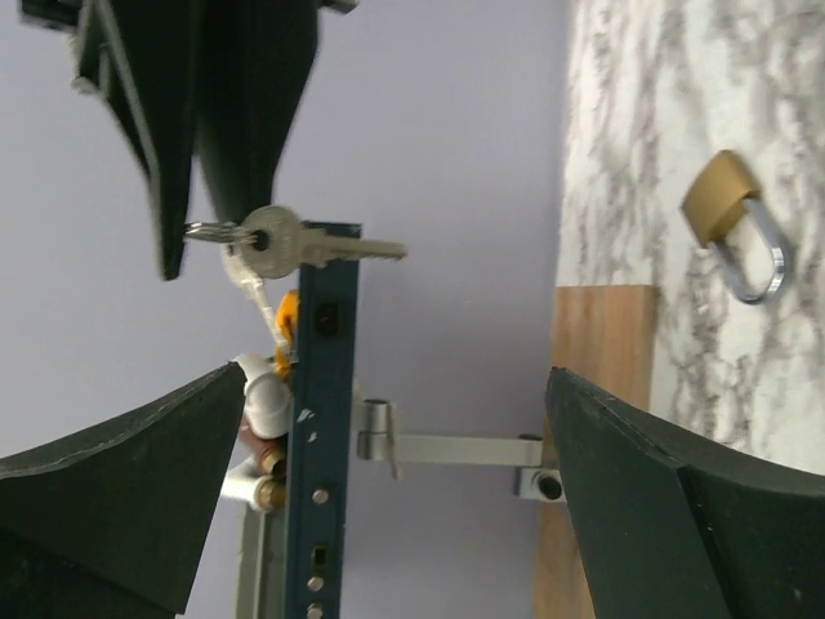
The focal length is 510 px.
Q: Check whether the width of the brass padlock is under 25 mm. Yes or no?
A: No
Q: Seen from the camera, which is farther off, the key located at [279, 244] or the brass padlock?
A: Probably the brass padlock.
